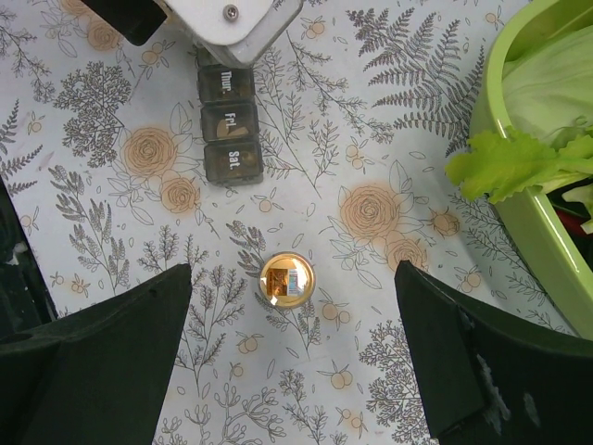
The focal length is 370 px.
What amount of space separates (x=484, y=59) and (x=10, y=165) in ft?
1.229

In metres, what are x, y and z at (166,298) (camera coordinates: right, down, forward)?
(-0.043, 0.024, 0.120)

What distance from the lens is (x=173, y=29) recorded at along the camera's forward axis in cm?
28.8

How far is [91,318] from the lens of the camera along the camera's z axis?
0.090 meters

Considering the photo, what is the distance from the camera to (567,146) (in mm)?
182

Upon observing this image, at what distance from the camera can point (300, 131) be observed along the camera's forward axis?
10.88 inches

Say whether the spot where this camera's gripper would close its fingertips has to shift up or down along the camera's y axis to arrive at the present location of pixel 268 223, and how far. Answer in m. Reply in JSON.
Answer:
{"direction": "up", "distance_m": 0.021}

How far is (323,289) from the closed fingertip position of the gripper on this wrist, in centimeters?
11.6

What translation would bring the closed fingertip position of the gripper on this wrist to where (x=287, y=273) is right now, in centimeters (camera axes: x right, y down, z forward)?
(-0.5, 1.3, 9.8)

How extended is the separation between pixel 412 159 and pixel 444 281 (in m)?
0.092

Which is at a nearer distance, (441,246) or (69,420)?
(69,420)

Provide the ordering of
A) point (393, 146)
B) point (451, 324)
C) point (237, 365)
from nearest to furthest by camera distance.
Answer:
1. point (451, 324)
2. point (237, 365)
3. point (393, 146)

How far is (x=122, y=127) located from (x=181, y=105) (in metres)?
0.048

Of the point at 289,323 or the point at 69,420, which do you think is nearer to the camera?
the point at 69,420

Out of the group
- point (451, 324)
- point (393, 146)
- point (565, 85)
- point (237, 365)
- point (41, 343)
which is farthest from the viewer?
point (393, 146)

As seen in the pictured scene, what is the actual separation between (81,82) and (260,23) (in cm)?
21.0

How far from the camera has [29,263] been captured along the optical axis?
266mm

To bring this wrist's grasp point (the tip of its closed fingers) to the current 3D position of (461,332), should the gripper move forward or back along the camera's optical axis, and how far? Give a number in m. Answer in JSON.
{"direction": "back", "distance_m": 0.059}

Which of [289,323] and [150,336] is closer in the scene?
[150,336]

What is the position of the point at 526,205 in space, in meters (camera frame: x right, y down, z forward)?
(0.125, -0.012, 0.197)

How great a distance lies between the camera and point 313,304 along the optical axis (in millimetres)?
259

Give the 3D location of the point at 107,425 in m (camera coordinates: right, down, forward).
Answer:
(-0.044, 0.047, 0.084)

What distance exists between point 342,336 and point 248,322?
0.067 meters

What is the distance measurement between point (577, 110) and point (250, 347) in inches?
9.45

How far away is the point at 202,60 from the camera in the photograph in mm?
261

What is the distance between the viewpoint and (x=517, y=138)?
18.8 centimetres

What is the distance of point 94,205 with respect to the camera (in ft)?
0.880
